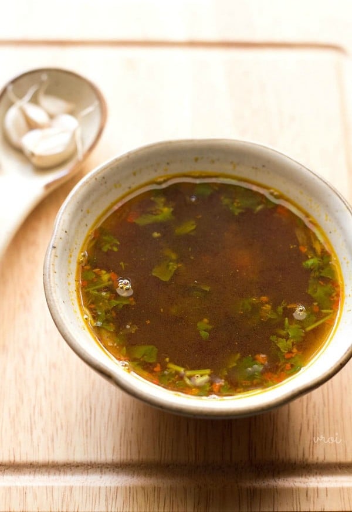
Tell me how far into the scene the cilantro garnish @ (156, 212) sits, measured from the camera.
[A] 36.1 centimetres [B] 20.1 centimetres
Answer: A
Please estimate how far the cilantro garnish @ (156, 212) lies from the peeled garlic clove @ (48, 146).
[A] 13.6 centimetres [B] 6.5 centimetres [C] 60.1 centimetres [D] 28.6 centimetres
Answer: B
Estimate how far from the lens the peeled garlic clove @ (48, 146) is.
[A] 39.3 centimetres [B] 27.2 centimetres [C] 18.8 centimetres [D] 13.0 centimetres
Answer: A
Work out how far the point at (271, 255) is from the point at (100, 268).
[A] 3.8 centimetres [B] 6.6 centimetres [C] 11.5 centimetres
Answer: B
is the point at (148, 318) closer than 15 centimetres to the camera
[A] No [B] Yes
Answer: A
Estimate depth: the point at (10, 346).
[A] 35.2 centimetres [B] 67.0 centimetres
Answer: A
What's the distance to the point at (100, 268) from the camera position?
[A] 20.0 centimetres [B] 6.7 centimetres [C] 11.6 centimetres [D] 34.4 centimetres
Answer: D
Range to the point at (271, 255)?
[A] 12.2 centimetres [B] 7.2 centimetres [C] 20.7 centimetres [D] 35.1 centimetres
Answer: D
